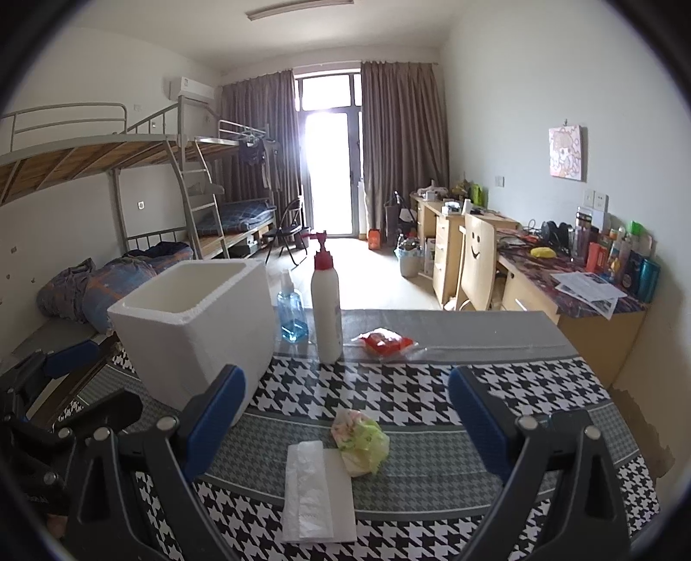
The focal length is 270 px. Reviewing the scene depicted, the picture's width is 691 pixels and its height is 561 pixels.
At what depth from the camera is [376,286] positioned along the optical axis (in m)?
2.394

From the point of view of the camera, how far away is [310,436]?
273 mm

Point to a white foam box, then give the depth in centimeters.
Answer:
(194,332), 22.4 centimeters

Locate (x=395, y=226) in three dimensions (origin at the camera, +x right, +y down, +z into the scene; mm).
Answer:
(616, -838, 3166)

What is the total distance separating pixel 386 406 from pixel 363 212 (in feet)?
11.997

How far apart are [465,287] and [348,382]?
1.084m

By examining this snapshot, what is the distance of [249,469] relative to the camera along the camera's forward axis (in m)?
0.226

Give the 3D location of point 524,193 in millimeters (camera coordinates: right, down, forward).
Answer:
(1207, -683, 1396)

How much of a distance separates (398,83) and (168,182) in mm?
3258

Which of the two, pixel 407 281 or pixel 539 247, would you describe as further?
pixel 407 281

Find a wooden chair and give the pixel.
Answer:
(475, 263)

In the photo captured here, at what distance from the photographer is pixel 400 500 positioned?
194mm

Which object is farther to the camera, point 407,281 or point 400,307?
point 407,281

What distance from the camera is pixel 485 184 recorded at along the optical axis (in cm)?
205.0

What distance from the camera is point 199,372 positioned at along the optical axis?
0.766ft

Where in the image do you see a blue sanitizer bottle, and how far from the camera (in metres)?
(291,311), 0.434 metres

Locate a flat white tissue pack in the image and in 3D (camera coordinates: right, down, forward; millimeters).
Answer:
(317,492), at (-27, 187, 197)

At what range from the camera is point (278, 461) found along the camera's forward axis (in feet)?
0.789

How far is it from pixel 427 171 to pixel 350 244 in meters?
1.509

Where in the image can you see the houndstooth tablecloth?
(388,388)

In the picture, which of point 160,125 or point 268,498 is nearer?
point 268,498

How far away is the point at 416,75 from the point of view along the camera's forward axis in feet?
8.658
